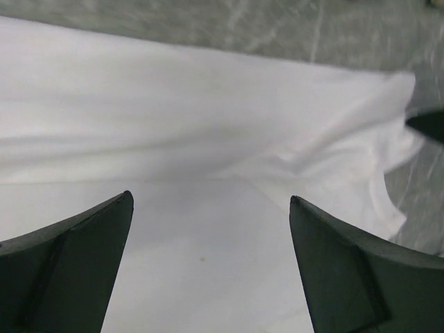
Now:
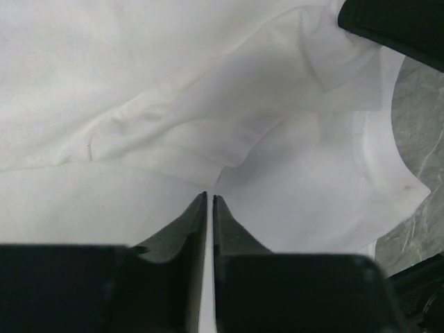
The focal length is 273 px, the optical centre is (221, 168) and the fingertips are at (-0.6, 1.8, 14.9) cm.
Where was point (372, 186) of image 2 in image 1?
[374, 215]
